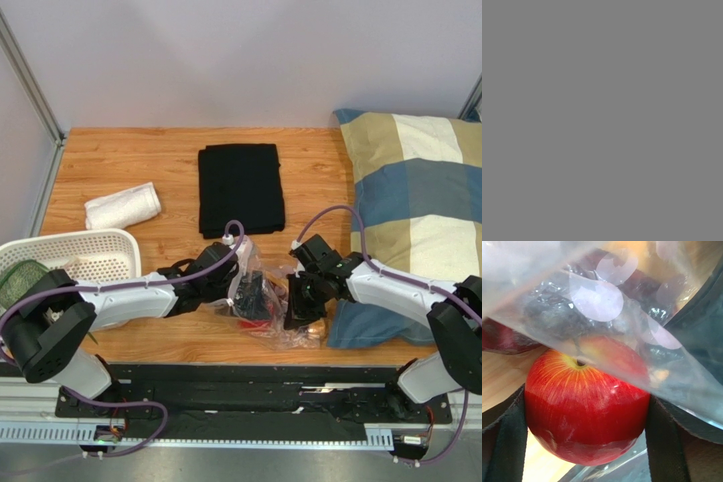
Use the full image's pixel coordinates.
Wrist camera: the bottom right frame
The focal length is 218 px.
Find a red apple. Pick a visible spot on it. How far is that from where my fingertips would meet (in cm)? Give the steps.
Where the fingertips would meet: pixel (589, 391), depth ≈ 14.9 cm
Red apple: pixel (587, 409), depth ≈ 10.5 cm
Ahead = object depth - fingertip depth = 10.5 - 14.9 = -4.4 cm
Right of the fingertips ≈ -0.1 cm
Down from the fingertips ≈ 0.3 cm
Total distance = √(ahead² + right² + down²) = √((-4.4)² + (-0.1)² + 0.3²) = 4.4 cm
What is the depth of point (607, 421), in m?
0.106
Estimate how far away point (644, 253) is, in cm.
18.9
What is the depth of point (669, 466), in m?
0.095
